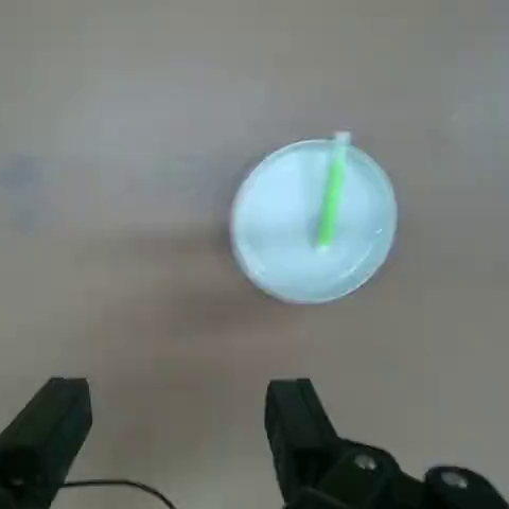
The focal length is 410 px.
Query: Hey, how wide's the white plate at [278, 202]? Answer in a sentence.
Result: The real-world width of the white plate at [278, 202] is close to 0.190 m.
Query: what is distance of the green marker to the camera
Answer in a sentence.
Result: The distance from the camera to the green marker is 0.456 m.
